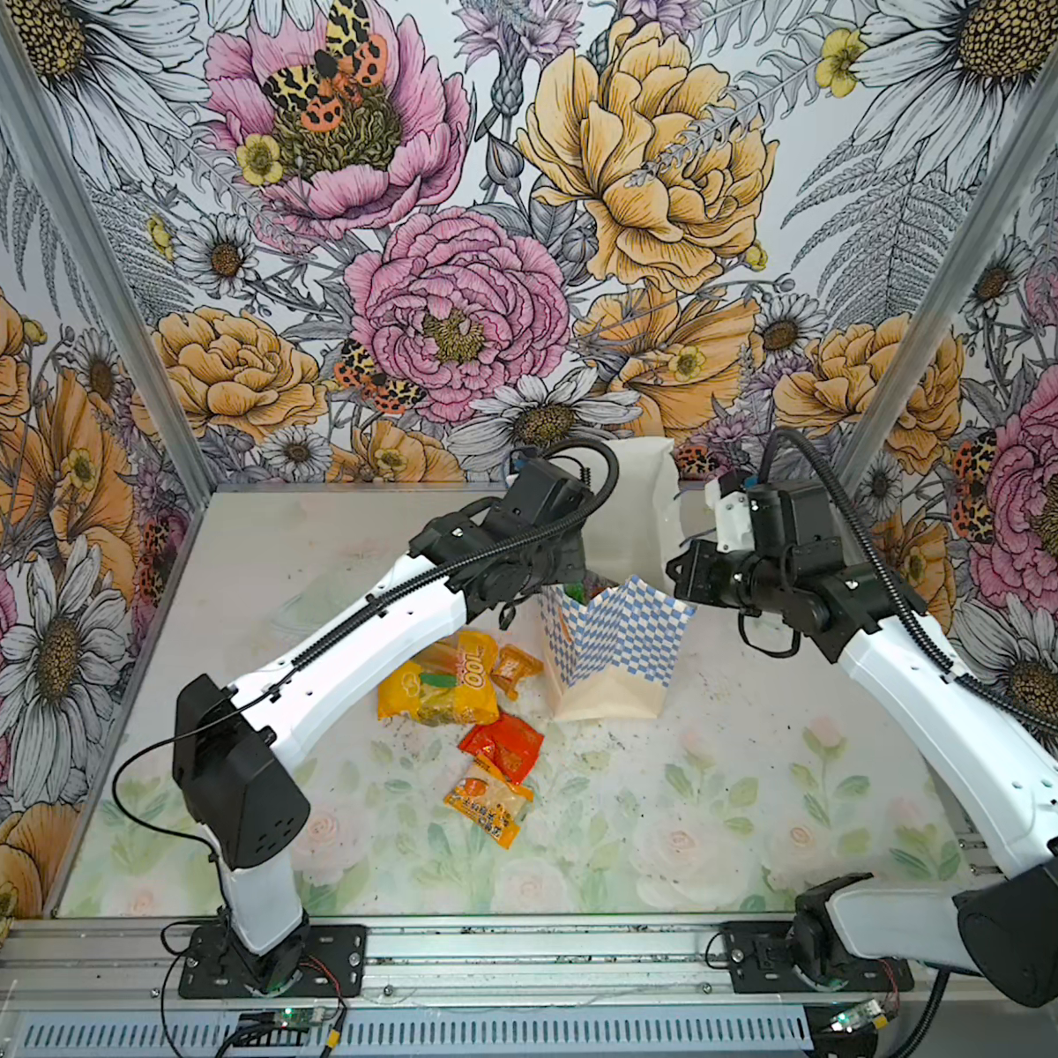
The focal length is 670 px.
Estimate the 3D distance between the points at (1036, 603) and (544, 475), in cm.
70.6
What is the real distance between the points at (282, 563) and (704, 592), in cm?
70.5
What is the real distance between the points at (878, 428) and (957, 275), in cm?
27.4
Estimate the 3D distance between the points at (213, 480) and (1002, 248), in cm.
127.9
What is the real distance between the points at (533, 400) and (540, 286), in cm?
19.9
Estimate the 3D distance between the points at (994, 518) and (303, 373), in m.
1.028
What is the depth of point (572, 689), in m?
0.847
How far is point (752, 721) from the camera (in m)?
0.959
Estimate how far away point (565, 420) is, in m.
1.162
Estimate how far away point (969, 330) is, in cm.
95.4
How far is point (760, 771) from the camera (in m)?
0.902
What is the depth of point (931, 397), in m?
1.036
